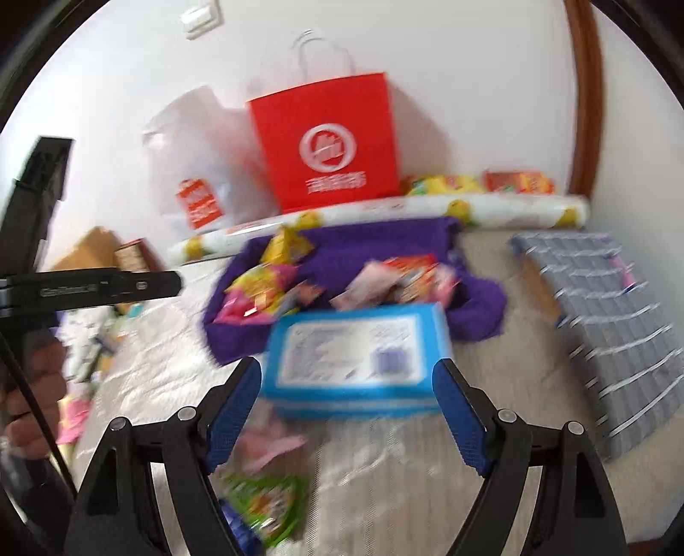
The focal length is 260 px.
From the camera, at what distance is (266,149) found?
1.258ft

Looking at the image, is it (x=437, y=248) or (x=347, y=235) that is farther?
(x=347, y=235)

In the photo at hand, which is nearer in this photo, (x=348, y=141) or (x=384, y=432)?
(x=384, y=432)

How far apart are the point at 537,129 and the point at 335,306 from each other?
1.868 feet

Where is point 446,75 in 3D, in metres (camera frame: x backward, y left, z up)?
(-0.346, -0.187, 0.405)

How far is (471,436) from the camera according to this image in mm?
70

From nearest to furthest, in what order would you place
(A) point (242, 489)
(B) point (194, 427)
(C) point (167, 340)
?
(B) point (194, 427) < (A) point (242, 489) < (C) point (167, 340)

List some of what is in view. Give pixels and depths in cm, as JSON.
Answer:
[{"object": "blue box", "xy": [357, 357], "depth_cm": 20.2}]

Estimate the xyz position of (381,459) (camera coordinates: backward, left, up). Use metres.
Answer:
(-0.187, -0.028, -0.141)

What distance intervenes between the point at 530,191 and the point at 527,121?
6.46 inches

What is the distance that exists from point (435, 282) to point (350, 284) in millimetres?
106

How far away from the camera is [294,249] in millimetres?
394

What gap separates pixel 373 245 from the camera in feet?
1.329

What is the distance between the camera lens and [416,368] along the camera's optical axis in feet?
0.613

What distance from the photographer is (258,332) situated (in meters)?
0.281

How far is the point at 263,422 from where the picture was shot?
199mm

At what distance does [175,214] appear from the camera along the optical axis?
44.8 cm

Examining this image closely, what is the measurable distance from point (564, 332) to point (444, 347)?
0.574 feet
